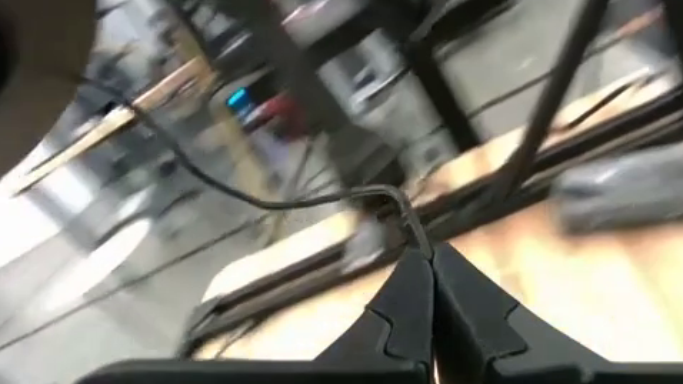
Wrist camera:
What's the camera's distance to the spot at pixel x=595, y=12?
15.8 in
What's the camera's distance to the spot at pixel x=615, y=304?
14.4 in
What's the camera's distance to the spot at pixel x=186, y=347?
27.3 in
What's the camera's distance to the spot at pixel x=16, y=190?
111.7 in
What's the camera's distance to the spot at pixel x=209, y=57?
35.7 in
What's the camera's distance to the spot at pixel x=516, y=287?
17.4 in
